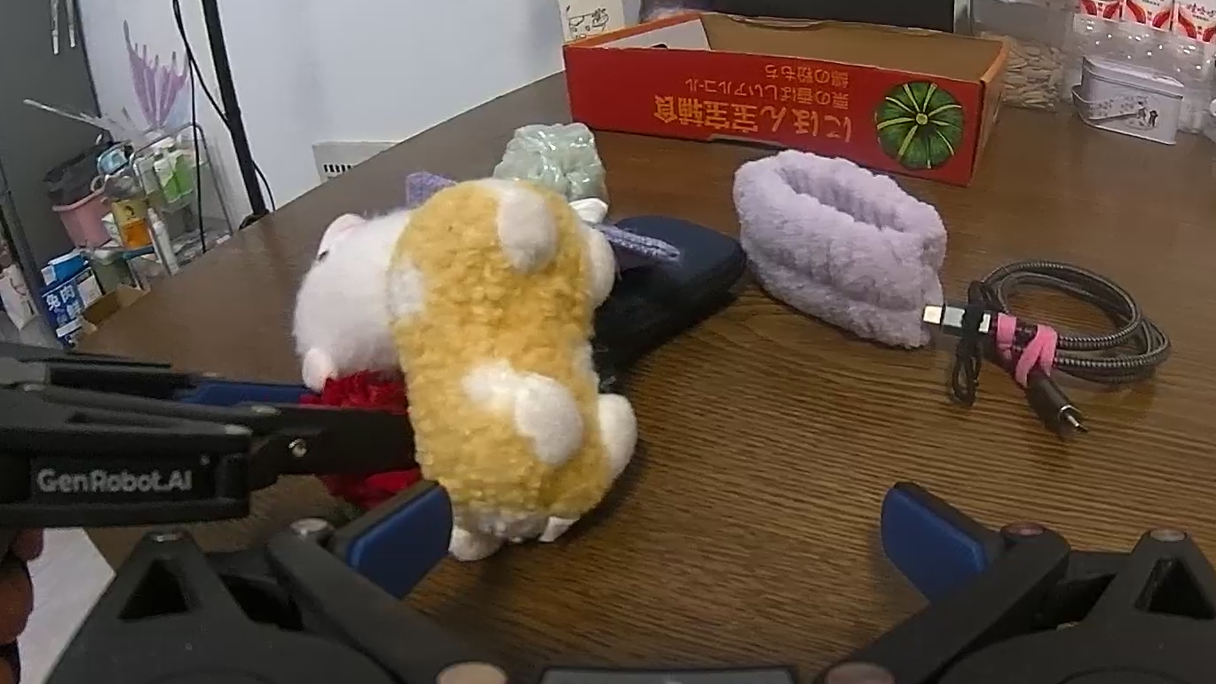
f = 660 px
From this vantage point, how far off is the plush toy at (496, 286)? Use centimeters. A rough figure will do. 16
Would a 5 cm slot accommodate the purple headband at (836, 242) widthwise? no
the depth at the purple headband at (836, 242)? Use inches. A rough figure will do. 9
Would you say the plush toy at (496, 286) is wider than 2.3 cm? yes
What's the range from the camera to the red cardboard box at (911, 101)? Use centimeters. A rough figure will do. 38
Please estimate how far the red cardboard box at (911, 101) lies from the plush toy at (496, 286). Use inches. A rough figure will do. 12
